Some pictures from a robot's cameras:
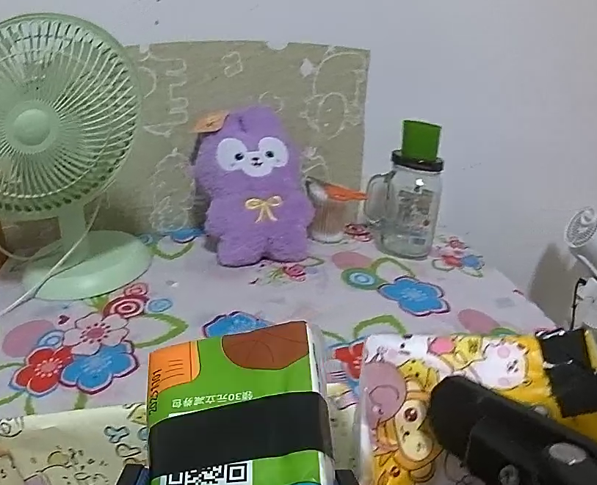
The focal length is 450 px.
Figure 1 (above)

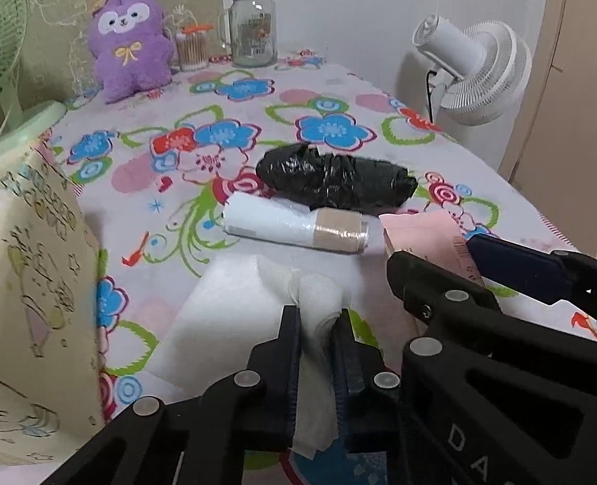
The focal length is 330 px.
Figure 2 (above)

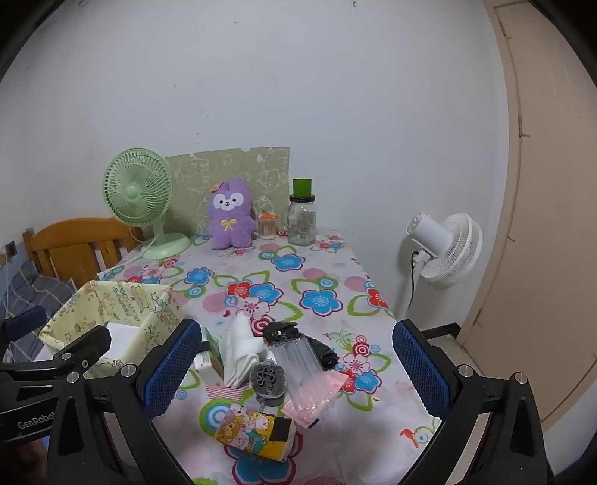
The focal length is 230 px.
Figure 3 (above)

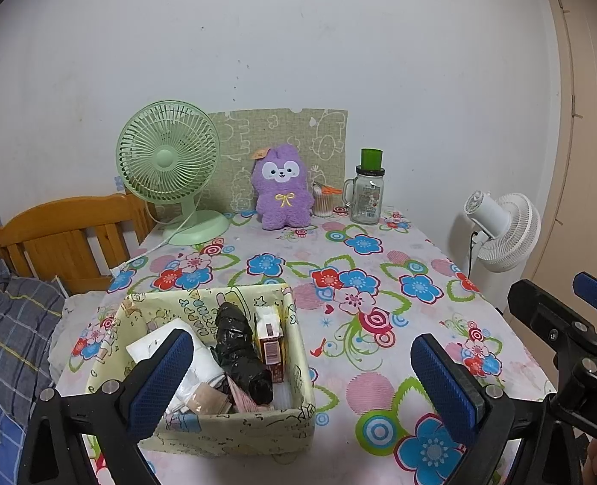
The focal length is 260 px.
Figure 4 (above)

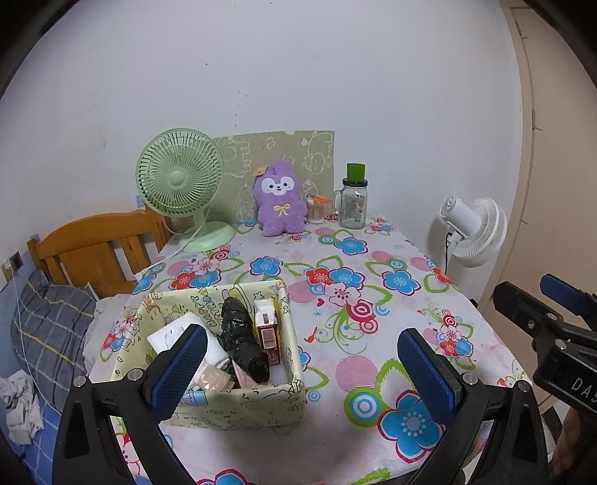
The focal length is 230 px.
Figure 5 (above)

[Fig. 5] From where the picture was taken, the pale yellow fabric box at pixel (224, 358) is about 22.5 cm away.
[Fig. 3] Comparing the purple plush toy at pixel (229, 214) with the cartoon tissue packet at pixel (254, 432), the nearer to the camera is the cartoon tissue packet.
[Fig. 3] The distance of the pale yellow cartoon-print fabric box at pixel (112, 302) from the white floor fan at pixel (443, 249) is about 89.4 cm.
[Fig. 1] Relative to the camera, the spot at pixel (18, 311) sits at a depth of 44.4 cm.
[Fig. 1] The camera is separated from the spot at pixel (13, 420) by 17.5 cm.
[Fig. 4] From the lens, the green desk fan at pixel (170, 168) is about 44.3 cm away.
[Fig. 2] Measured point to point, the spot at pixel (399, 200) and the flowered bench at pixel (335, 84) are 28.5 cm apart.
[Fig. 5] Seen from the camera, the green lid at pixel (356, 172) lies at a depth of 58.4 cm.
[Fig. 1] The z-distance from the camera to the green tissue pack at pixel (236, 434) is 10.4 cm.
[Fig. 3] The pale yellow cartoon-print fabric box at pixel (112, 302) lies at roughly 29.4 cm from the camera.
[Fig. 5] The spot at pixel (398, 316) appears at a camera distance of 35.5 cm.
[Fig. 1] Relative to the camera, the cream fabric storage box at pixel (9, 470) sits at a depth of 17.3 cm.
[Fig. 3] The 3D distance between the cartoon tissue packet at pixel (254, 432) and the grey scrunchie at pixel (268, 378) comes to 6.4 cm.
